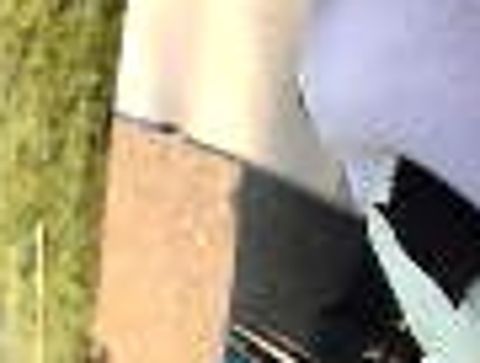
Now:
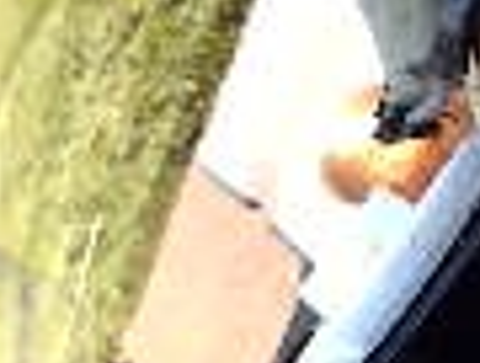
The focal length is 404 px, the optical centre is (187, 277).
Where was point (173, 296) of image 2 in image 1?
[127, 271]
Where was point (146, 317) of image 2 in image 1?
[109, 296]
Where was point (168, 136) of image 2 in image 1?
[85, 127]
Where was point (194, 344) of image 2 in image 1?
[159, 308]
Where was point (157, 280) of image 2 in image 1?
[109, 259]
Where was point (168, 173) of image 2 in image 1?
[94, 161]
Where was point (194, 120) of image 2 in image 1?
[104, 105]
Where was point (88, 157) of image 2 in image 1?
[15, 173]
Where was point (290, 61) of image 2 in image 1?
[165, 9]
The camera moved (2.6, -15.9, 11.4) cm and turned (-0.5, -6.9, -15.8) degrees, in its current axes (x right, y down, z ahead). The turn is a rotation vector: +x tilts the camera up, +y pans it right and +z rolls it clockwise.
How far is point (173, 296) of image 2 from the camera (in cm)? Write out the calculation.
Match in image 1: (127, 271)
Lens distortion: small
Corrected for the turn = (127, 271) rotated by (0.5, 6.9, 15.8) degrees = (180, 258)
Shift in y = 258 − 296 = -38 px
Pixels from centre = 258 − 277 = -19 px
Depth = (focal length × move down − pixels from centre × move ahead) ÷ shift = (404 × (-15.9) − (-19) × 11.4) ÷ (-38) = (-6423.6 − (-216.6)) ÷ (-38) = -6207 ÷ (-38) = 163.3 cm
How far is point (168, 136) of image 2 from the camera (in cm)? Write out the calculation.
Match in image 1: (85, 127)
Lens distortion: too large to triangulate
Estimated depth ≈ 152.8 cm
